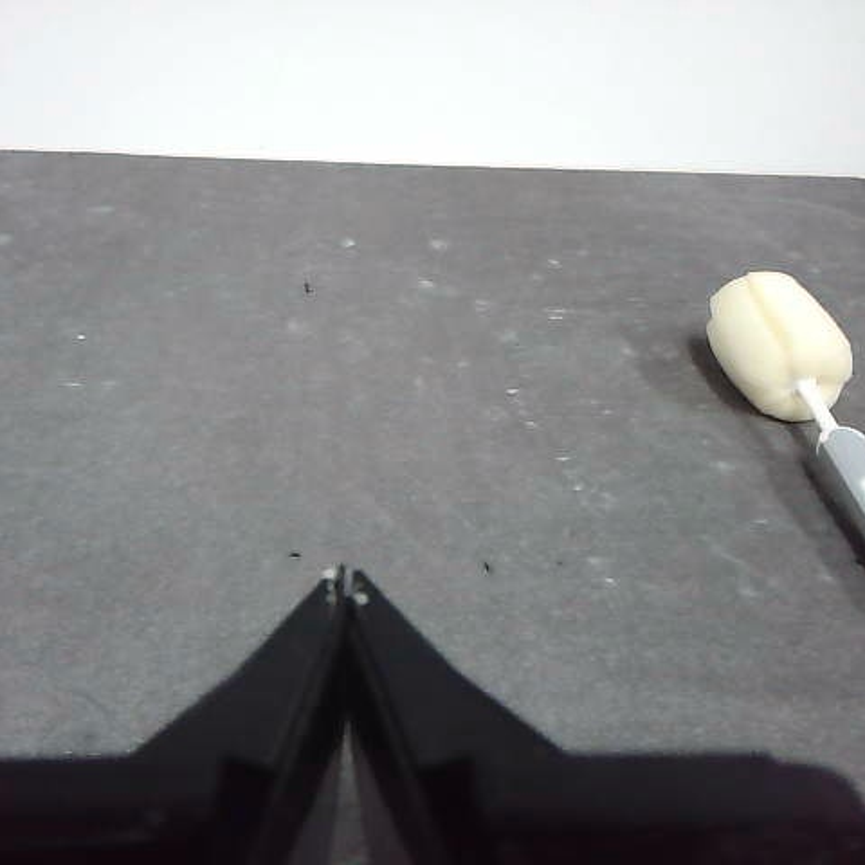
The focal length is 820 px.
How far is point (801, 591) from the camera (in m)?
0.302
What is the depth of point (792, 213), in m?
0.658
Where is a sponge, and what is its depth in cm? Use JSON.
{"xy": [773, 337], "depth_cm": 39.3}
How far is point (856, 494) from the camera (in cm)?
32.7
